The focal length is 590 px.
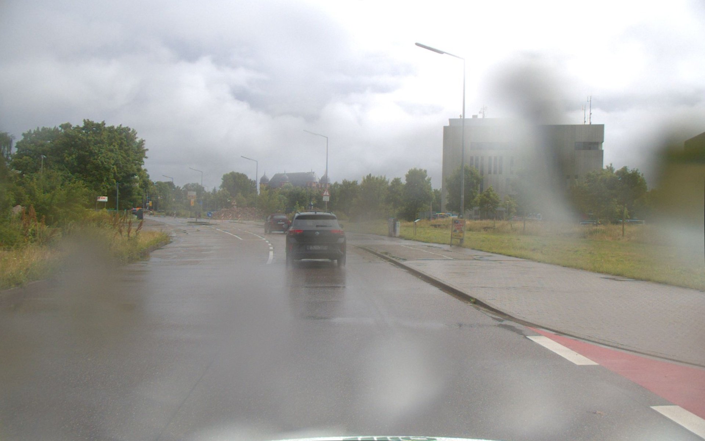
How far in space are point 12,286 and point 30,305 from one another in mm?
772

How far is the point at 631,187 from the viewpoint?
39.0 metres

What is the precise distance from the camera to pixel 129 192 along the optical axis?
67.3m

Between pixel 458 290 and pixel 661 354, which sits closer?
pixel 661 354

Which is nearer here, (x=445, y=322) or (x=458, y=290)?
(x=445, y=322)

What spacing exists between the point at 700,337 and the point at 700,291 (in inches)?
170

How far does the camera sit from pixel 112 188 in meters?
65.7

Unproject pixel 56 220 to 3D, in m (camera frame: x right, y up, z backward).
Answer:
(-10.54, -0.12, -20.71)

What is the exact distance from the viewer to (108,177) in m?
63.1

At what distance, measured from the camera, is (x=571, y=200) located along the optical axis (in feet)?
251

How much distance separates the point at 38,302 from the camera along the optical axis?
12.5 meters

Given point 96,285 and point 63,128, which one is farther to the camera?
point 63,128

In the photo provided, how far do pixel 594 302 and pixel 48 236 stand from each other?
15.8 metres

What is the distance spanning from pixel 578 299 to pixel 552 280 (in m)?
2.77

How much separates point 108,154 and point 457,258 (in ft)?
163

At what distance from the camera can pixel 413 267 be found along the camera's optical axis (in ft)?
53.4

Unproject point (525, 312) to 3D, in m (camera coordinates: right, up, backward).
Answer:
(2.60, -1.42, -9.22)

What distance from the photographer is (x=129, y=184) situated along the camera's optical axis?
6715cm

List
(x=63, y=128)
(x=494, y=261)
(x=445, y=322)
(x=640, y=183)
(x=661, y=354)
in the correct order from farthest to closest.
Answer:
(x=63, y=128) → (x=640, y=183) → (x=494, y=261) → (x=445, y=322) → (x=661, y=354)

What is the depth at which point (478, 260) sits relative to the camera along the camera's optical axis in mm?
18394

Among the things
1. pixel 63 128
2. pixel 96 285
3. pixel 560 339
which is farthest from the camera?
pixel 63 128

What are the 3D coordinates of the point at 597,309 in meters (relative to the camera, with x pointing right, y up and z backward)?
(3.80, -1.39, -9.40)

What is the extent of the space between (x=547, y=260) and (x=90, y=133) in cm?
5427
